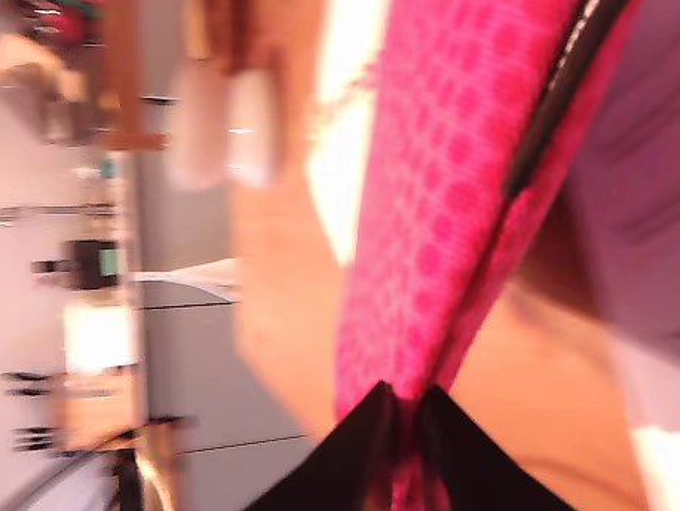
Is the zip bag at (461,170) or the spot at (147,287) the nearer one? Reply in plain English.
Should be the zip bag at (461,170).

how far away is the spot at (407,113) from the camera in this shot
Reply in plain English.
Close to 13.0 centimetres.

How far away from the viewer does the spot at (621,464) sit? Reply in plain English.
Roughly 19.7 centimetres from the viewpoint.

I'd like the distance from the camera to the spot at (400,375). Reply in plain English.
Its depth is about 12.0 centimetres.

